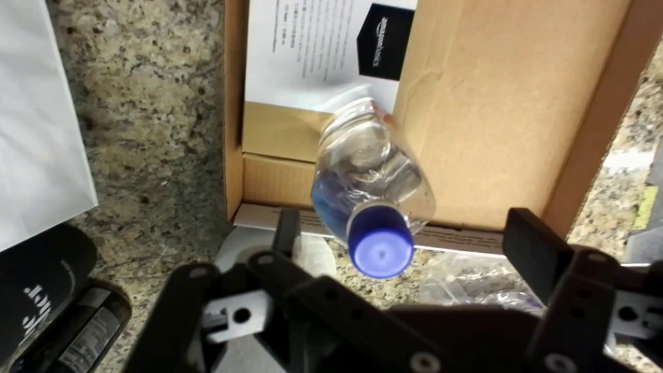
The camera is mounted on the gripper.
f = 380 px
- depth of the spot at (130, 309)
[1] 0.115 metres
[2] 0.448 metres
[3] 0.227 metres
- [2] 0.448 metres
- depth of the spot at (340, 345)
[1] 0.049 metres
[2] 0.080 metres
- [2] 0.080 metres
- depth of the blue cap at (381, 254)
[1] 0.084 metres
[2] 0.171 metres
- [2] 0.171 metres
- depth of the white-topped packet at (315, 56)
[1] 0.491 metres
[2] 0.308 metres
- [2] 0.308 metres
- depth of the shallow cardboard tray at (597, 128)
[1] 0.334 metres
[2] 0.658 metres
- [1] 0.334 metres
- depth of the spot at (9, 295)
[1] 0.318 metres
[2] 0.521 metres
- [1] 0.318 metres
